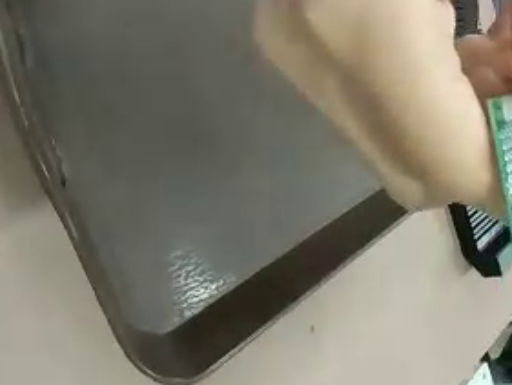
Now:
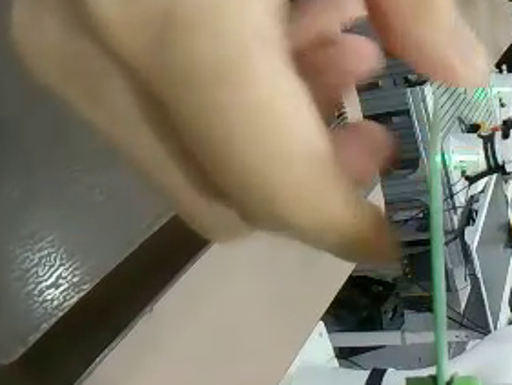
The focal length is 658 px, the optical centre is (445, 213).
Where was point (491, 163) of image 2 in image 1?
out of view
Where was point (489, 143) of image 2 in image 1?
out of view
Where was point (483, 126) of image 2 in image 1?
out of view
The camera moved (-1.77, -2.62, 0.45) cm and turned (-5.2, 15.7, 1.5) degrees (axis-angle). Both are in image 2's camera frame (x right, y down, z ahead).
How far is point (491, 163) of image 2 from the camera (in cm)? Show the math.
Match in image 1: out of view, so can't triangulate
Depth by eye ≈ 198.5 cm
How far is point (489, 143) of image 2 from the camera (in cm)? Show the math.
Match in image 1: out of view, so can't triangulate
Depth by eye ≈ 199.5 cm
